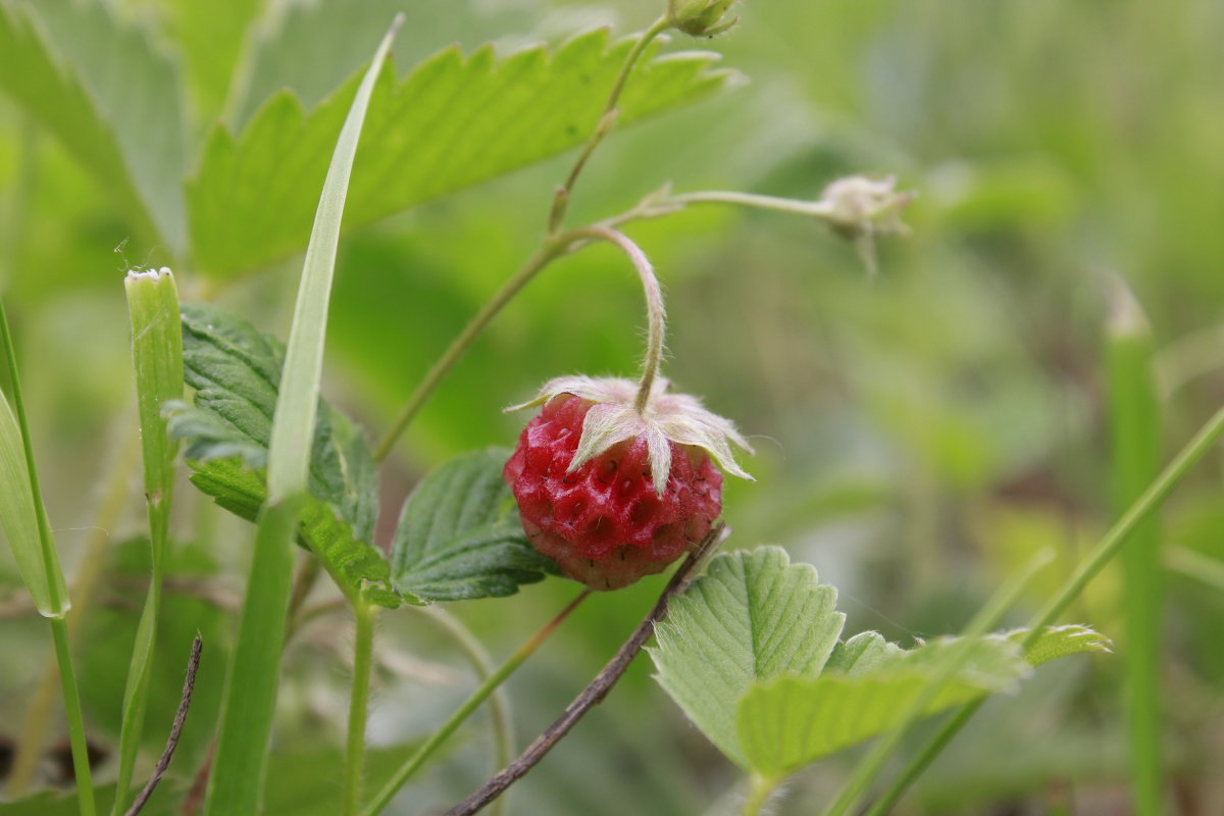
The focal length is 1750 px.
In this picture, how far from the camera is the hairy stem at column 602, row 122?
a) 11.1 cm
b) 31.0 cm
c) 18.6 cm
d) 51.8 cm
a
Across, is the wild strawberry at column 618, row 477 bigger than 3 cm?
a) No
b) Yes
a
Camera distance of the wild strawberry at column 618, row 477?
a) 2.3 cm
b) 22.6 cm
c) 10.6 cm
d) 4.9 cm
c
